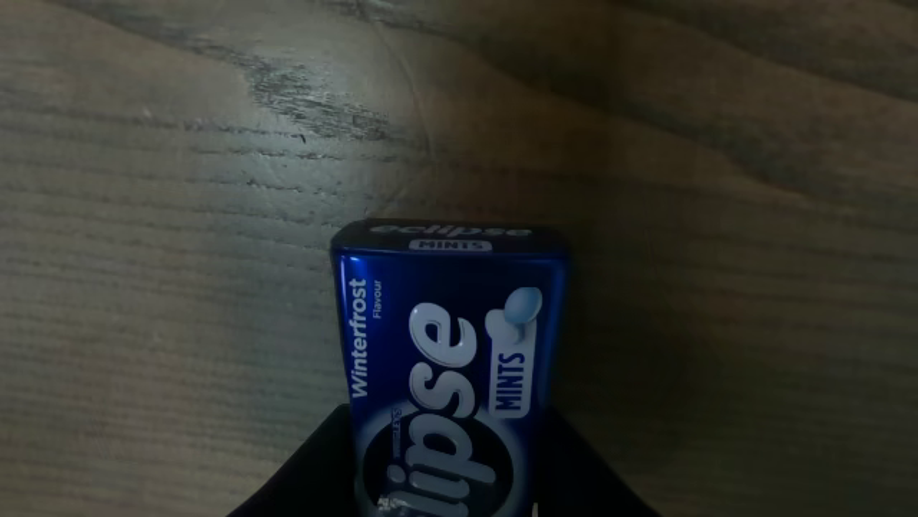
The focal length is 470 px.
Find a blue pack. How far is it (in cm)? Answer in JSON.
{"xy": [451, 287], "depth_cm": 7.1}
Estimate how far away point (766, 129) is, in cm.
8.9
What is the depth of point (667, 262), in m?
0.096
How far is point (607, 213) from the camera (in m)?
0.093
